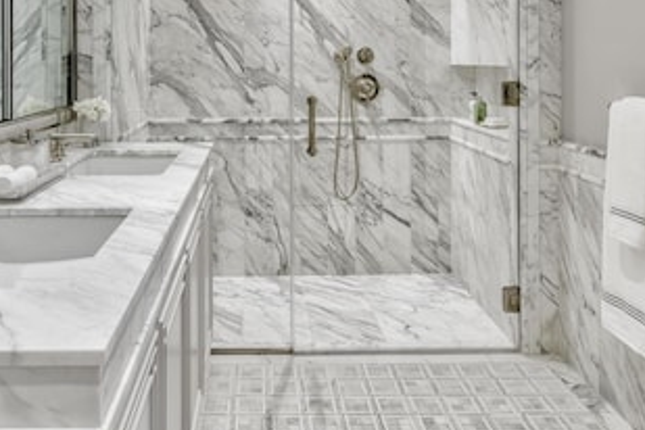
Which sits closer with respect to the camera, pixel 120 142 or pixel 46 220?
pixel 46 220

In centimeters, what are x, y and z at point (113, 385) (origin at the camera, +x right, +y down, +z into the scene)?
(-26, 21, 104)

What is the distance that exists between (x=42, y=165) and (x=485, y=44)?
2.05 m

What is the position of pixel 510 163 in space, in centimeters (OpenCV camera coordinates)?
(79, -22, 357)

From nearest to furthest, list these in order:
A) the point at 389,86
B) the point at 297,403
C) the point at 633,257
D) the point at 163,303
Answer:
the point at 163,303 → the point at 633,257 → the point at 297,403 → the point at 389,86

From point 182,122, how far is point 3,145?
76.5 inches

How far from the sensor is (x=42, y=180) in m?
2.23

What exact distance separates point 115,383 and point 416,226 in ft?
11.1

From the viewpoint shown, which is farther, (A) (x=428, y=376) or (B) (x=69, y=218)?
(A) (x=428, y=376)

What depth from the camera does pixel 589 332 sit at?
128 inches

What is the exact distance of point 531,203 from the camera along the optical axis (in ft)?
11.5

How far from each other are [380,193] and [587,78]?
4.66 ft

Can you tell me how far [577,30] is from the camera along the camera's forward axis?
325 cm

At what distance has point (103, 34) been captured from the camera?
337cm

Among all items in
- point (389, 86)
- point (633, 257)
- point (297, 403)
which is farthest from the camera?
point (389, 86)

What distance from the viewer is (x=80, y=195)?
6.66 feet

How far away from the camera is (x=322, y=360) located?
11.8 feet

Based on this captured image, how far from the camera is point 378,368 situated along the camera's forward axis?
3488 mm

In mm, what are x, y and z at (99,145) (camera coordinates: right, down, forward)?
(-942, -294, 3427)

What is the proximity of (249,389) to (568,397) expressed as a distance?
1.17 meters

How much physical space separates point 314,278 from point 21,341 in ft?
11.1

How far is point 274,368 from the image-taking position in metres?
3.47

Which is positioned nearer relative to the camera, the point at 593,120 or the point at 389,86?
the point at 593,120
